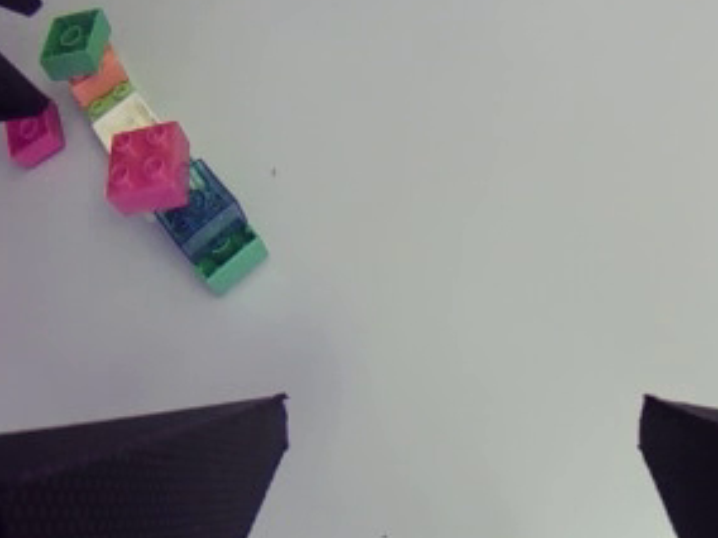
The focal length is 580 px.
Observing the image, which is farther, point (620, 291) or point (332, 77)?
point (332, 77)

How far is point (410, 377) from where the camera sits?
0.246 meters

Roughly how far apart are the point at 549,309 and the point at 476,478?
0.084 metres

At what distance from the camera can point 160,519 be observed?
7.4 centimetres

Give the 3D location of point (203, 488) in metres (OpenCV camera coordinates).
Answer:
(-0.026, 0.035, 0.087)

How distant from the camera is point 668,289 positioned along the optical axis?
0.250 metres

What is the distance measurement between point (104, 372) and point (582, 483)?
22.5 centimetres

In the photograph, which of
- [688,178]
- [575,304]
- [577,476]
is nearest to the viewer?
[577,476]

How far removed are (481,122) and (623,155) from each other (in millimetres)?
79

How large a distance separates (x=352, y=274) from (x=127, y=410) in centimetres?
12.6

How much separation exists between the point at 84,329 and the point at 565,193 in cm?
25.3

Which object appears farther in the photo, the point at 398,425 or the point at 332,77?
the point at 332,77

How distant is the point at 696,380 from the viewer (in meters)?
0.231

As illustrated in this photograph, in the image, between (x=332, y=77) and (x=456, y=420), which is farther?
(x=332, y=77)

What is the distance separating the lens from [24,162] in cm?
30.5

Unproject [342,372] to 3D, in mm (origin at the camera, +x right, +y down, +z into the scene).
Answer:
(-8, 45, 249)

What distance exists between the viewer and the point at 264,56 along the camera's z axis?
0.327 meters

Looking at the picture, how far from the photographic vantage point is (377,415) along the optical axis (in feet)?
0.790

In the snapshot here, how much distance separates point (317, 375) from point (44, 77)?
287 mm

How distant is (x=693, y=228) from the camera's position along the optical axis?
26.1 centimetres

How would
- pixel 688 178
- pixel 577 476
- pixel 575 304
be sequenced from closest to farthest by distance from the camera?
pixel 577 476
pixel 575 304
pixel 688 178

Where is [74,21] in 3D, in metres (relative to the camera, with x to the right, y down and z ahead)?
(-0.162, -0.131, 0.268)

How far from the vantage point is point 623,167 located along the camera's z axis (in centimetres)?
27.8
